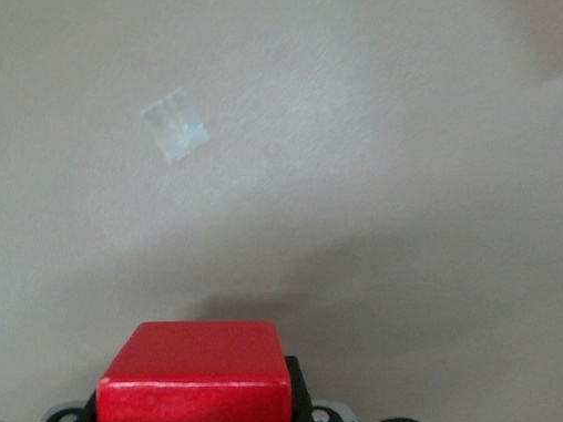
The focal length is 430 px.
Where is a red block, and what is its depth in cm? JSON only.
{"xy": [195, 399], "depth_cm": 11.0}
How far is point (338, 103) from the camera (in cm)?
20.2
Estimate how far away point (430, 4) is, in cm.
19.9
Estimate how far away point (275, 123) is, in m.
0.204
